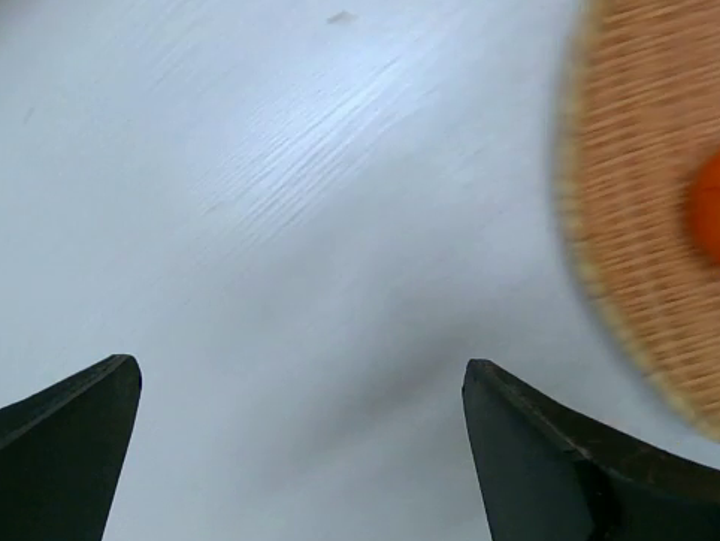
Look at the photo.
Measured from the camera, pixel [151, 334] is 35.1 cm away.
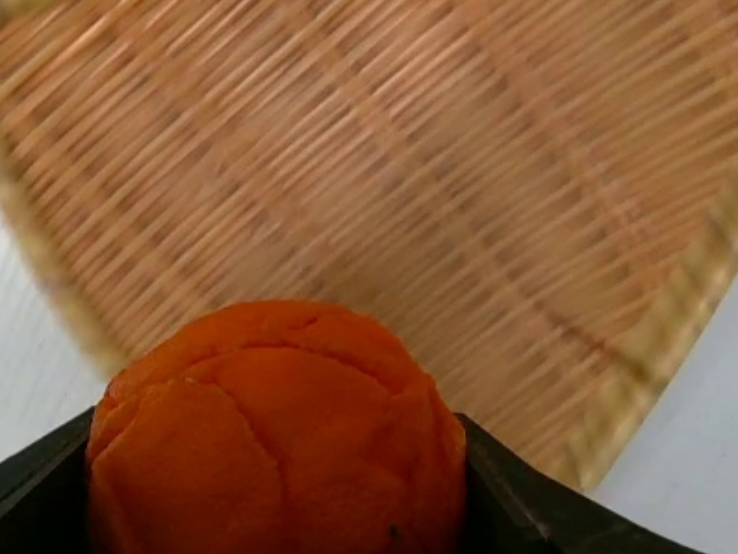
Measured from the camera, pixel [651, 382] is 22.0 cm away.
